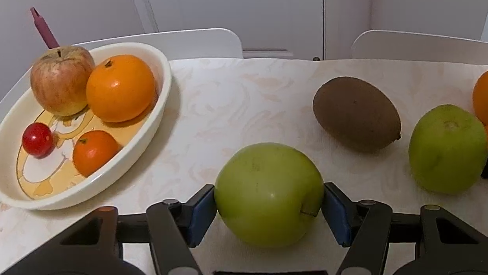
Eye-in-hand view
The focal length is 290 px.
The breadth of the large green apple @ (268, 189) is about 1.9 inches.
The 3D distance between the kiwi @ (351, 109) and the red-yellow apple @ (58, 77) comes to 9.5 inches.
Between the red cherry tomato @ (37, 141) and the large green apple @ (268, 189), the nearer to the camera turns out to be the large green apple.
